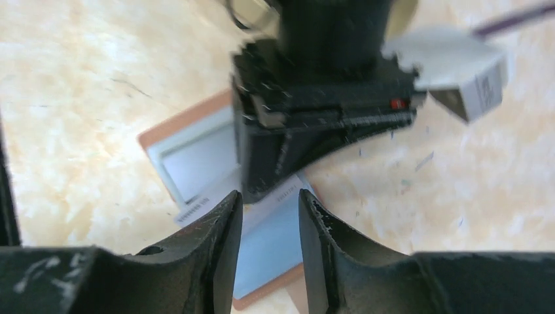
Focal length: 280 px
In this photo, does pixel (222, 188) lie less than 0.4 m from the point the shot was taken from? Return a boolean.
true

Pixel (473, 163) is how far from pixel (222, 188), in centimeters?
23.1 cm or so.

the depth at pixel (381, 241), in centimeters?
Roughly 24.5 cm.

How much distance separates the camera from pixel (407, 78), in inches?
Roughly 5.5 in from the viewpoint.

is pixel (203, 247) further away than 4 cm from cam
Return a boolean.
true

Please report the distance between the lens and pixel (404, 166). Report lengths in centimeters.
Approximately 25.2 cm.

